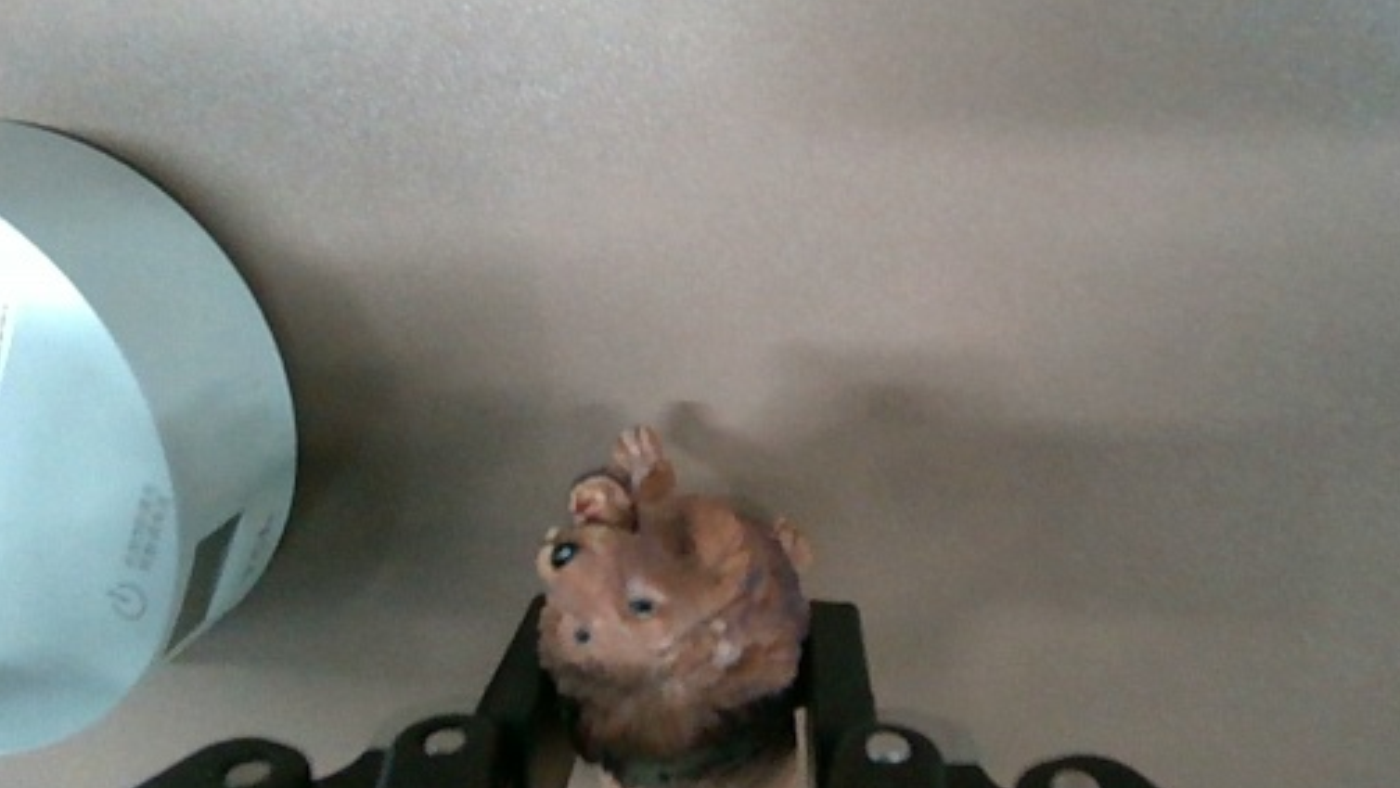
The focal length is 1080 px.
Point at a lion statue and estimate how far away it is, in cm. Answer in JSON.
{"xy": [683, 627], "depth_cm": 12.3}
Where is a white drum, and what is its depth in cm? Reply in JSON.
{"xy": [96, 430], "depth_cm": 18.0}
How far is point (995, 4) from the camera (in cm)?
17.6
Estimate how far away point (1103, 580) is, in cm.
20.0
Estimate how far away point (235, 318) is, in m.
0.202
